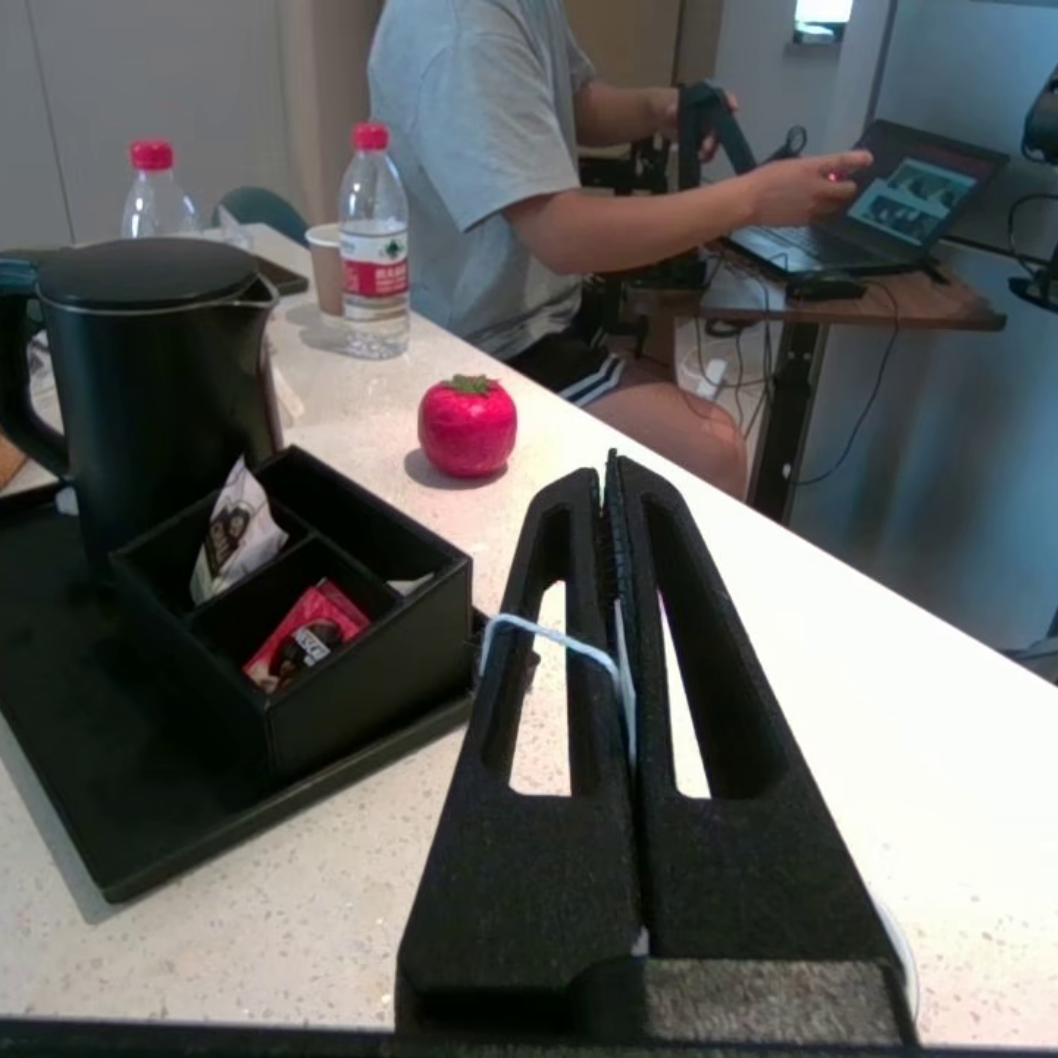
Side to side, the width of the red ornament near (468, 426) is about 74 millimeters.
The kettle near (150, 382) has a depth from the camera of 513 millimeters.
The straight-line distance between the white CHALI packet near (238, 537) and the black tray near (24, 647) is 150 millimeters.
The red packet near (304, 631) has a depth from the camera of 479 millimeters.
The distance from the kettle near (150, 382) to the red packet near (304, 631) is 163 millimeters.
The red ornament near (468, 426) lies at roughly 694 millimeters from the camera.
